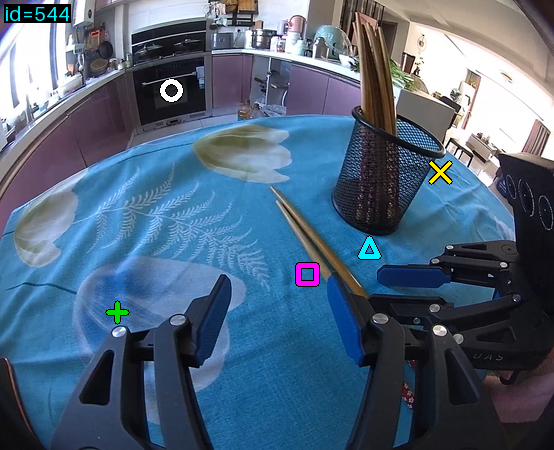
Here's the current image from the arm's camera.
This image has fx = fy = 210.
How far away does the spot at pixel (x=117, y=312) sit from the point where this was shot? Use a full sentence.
In camera coordinates, the spot at pixel (x=117, y=312) has a depth of 11.2cm.
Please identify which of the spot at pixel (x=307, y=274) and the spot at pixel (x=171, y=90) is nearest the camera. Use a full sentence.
Between the spot at pixel (x=307, y=274) and the spot at pixel (x=171, y=90), the one more in the foreground is the spot at pixel (x=307, y=274).
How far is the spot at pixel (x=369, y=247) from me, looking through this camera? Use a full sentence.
The distance from the camera to the spot at pixel (x=369, y=247) is 17.7cm.
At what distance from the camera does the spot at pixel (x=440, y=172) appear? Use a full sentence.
The spot at pixel (x=440, y=172) appears at a camera distance of 30.1cm.
